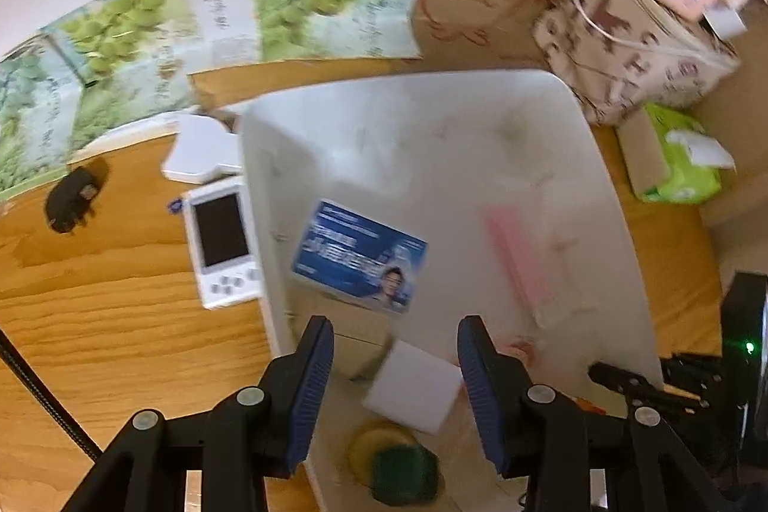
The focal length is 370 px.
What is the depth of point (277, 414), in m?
0.07
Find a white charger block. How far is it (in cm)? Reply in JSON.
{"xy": [415, 388], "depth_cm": 23.1}
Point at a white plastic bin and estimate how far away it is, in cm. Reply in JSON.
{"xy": [600, 167], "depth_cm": 24.0}
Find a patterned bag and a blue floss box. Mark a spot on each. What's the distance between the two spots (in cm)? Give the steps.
Patterned bag: pixel (629, 56), depth ~ 26.1 cm
Blue floss box: pixel (359, 256), depth ~ 24.5 cm
Difference in the image plane ~ 30.6 cm
Depth difference = 26.1 - 24.5 = 1.6 cm
Total distance = sqrt(difference in the image plane**2 + depth difference**2) = sqrt(30.6**2 + 1.6**2) = 30.6 cm
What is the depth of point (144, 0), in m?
0.22
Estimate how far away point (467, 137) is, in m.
0.32
